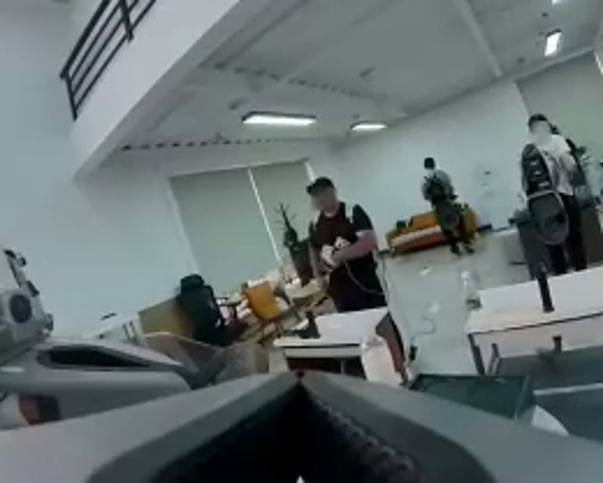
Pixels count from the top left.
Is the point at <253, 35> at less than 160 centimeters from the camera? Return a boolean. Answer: False
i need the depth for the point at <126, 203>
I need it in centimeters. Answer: 411.1 centimeters
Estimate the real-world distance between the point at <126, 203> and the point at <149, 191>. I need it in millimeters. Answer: 368 millimeters
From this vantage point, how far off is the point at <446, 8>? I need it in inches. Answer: 108.3 inches
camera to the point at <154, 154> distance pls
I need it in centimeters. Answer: 446.6 centimeters
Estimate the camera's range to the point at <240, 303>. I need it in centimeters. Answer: 491.8 centimeters
